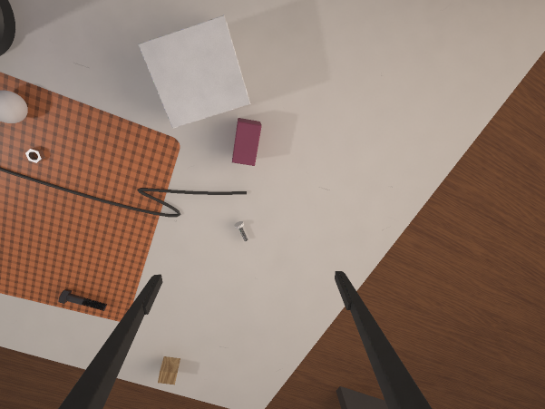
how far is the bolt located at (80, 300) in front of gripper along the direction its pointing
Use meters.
Projected onto the approach axis, the distance from the fingertips to the bolt located at (80, 300) comes to 0.262 m.

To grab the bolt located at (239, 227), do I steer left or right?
From the hand's current position, the bolt located at (239, 227) is to the left.

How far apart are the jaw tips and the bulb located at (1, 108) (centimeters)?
The gap from the gripper tips to the bulb located at (1, 108) is around 36.8 cm.

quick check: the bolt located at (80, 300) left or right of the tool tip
Measured against the claw, the bolt located at (80, 300) lies left.

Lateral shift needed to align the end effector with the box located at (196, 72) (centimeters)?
For the fingers to line up with the box located at (196, 72), the hand should shift 5.5 cm left.

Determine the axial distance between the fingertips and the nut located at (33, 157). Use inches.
For the fingertips to be even with the nut located at (33, 157), the arm must advance 10.7 in.

